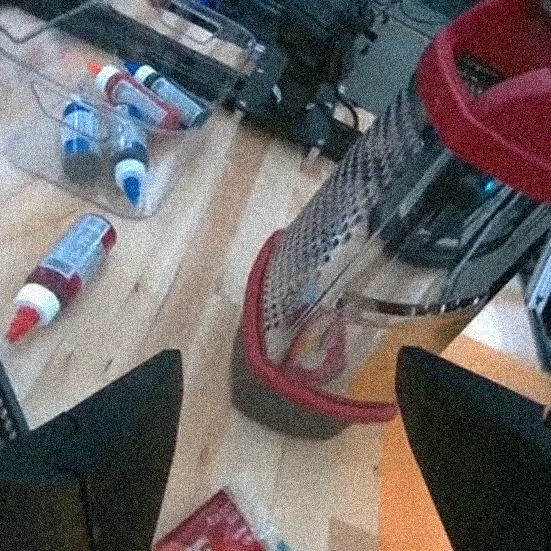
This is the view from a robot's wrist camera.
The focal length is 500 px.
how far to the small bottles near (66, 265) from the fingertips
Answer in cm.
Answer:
28.0
